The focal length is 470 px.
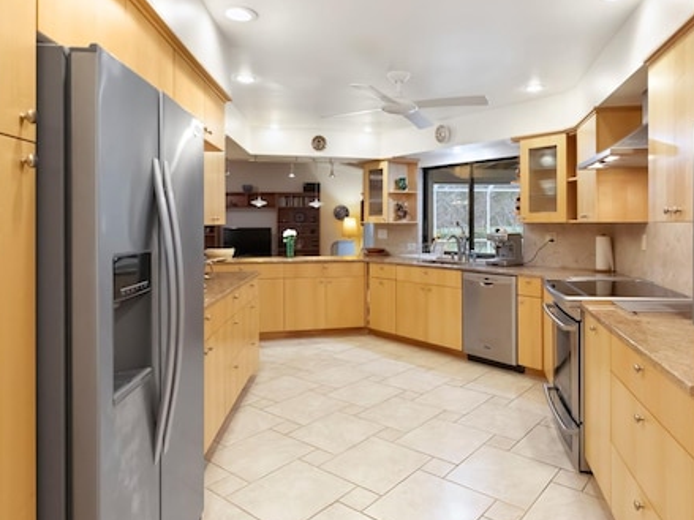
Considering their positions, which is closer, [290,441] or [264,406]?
[290,441]

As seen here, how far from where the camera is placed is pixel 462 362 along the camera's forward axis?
182 inches

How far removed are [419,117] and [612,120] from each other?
5.10 feet

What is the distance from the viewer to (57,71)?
4.01 feet

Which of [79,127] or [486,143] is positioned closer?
[79,127]

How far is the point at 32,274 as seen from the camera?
120 centimetres

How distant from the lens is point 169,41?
2510 millimetres

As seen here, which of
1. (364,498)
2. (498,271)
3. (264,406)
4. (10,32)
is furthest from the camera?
(498,271)

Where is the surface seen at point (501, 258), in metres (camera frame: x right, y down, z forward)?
(1.62, -0.02, 4.76)

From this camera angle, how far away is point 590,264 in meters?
4.21

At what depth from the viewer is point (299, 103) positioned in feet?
16.3

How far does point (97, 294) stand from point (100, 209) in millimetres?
202

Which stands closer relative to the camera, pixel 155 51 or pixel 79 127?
pixel 79 127

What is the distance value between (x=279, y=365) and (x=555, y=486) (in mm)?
2951

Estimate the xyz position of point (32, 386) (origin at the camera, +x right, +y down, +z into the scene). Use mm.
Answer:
(-719, 296, 1202)

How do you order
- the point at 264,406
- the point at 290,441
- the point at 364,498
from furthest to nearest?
the point at 264,406 > the point at 290,441 > the point at 364,498

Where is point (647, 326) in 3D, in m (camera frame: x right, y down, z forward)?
(1.24, 0.27, 1.79)

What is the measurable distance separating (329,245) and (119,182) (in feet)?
24.2

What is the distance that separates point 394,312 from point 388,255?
96 cm

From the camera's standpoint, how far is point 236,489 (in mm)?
2424

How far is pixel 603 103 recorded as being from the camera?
3.22 metres

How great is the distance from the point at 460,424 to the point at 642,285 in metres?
1.54

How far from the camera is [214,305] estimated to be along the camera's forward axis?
8.78 ft
